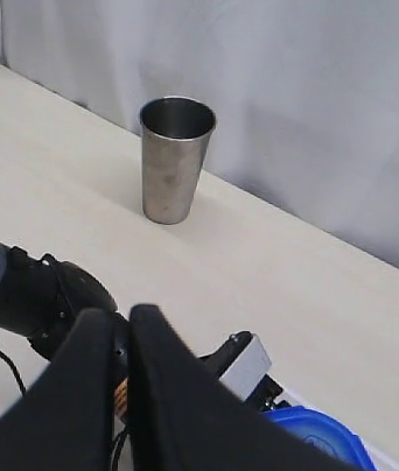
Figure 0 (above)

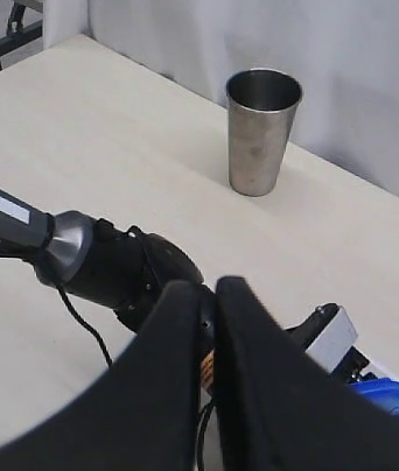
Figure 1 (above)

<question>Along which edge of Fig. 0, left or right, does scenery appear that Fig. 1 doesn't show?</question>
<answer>Right</answer>
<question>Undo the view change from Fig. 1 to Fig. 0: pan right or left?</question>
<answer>Left</answer>
